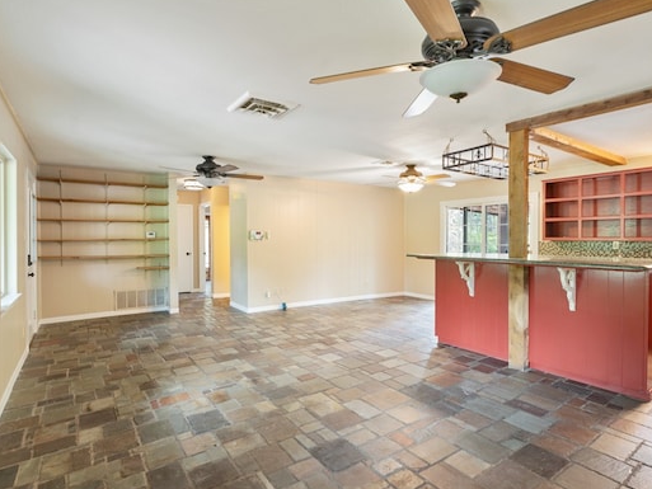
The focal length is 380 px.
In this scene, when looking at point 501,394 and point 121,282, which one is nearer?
point 501,394

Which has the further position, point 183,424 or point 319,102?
point 319,102

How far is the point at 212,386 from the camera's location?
331 centimetres

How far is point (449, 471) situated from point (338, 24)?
2.54 m

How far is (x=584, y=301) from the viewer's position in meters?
3.45

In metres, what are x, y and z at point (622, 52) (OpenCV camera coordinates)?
(1.85, -1.20, 2.43)

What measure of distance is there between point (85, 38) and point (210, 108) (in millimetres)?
1207

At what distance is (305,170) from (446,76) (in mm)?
4791

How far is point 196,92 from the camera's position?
295 cm

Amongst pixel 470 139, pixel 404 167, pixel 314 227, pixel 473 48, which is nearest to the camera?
pixel 473 48

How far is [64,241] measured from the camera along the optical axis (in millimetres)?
5882

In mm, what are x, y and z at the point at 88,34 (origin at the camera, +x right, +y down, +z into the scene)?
(-1344, -1181, 2130)

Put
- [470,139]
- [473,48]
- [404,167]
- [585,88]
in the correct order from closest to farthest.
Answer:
1. [473,48]
2. [585,88]
3. [470,139]
4. [404,167]

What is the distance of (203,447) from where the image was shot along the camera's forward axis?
7.70 feet

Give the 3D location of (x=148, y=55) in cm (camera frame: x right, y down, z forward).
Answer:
(-112, -118, 237)

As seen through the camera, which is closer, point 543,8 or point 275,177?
point 543,8

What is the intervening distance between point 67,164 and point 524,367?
6783mm

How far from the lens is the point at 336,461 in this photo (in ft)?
7.24

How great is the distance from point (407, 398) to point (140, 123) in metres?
3.58

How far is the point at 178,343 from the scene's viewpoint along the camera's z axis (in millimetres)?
4660

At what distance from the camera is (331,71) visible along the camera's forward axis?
2.61 m

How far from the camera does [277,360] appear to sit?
4.06 metres

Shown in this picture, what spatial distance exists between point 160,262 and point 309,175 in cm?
315
